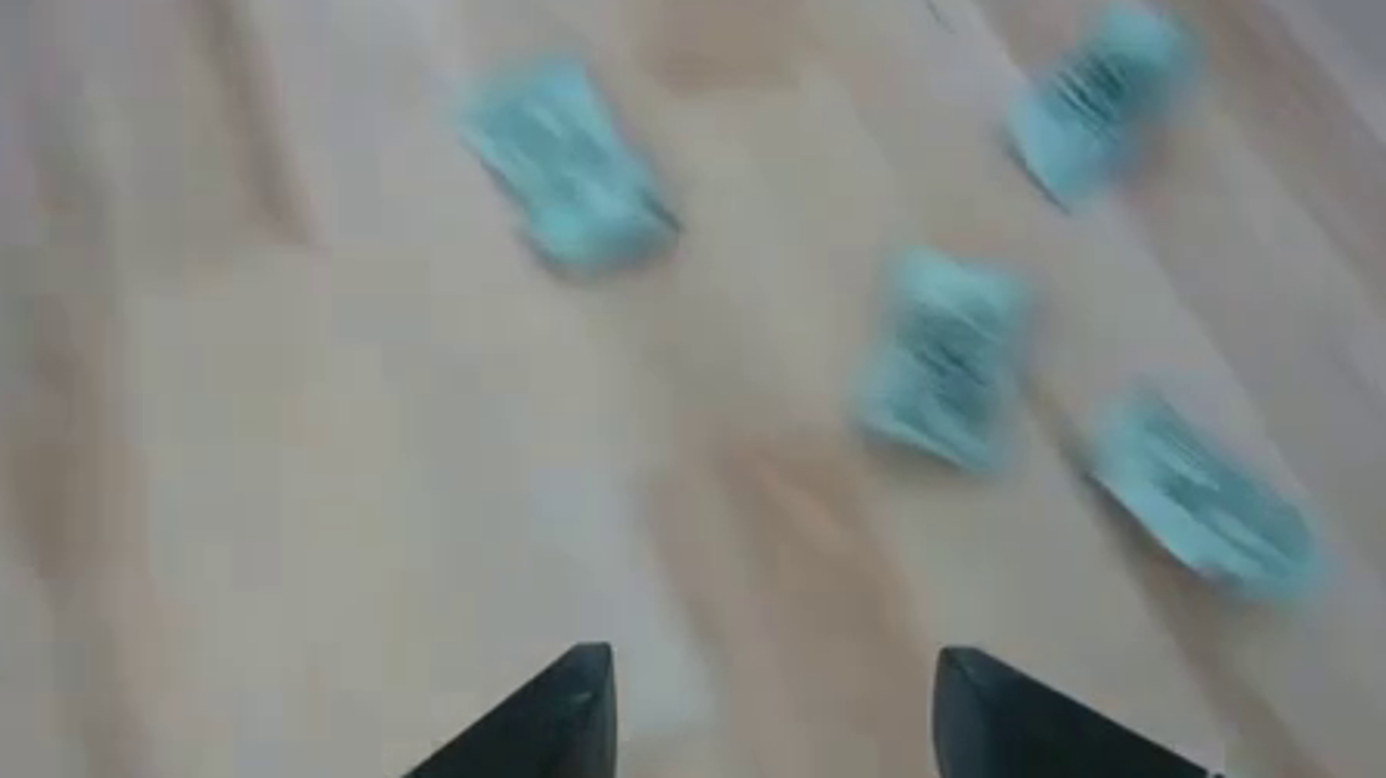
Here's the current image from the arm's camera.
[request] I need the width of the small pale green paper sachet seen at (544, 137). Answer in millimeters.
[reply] 29
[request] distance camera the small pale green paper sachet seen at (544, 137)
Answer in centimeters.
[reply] 22.9
